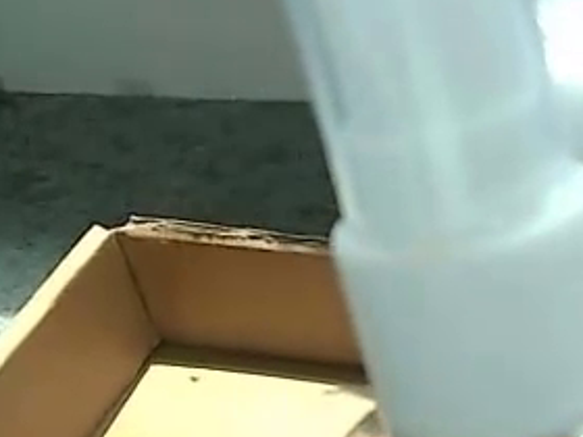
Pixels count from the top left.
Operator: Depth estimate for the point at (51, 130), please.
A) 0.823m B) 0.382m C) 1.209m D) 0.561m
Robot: B
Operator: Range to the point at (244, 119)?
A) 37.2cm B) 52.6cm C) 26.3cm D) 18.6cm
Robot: A
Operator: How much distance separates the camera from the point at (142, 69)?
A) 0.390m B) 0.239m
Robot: A
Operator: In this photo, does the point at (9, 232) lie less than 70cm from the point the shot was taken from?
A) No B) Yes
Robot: B
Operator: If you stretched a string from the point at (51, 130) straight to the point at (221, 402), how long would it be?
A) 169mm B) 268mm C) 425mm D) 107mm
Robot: A
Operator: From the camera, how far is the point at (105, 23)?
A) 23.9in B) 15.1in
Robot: B
